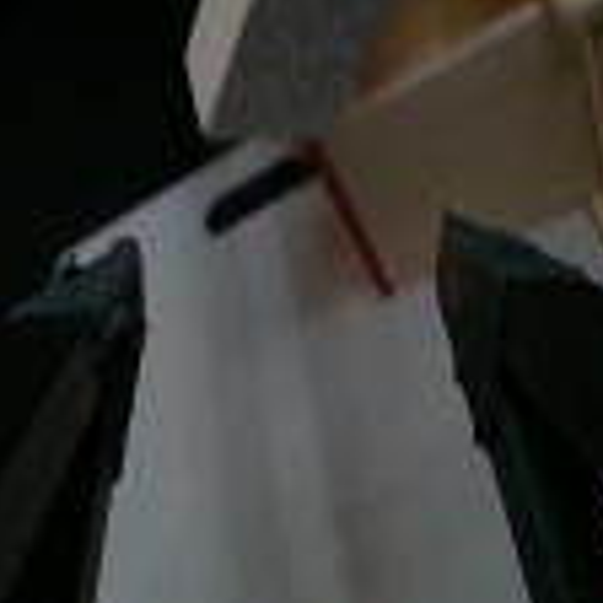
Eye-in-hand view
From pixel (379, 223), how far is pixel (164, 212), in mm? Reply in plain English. The actual distance between pixel (379, 223) and pixel (164, 212) is close to 173 mm.
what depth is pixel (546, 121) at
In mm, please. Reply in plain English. In this image, the depth of pixel (546, 121) is roughly 346 mm.
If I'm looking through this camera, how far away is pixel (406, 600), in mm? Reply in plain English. The camera is separated from pixel (406, 600) by 345 mm.
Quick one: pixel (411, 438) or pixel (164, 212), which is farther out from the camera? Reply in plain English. Between pixel (164, 212) and pixel (411, 438), the greater distance from the camera belongs to pixel (164, 212).
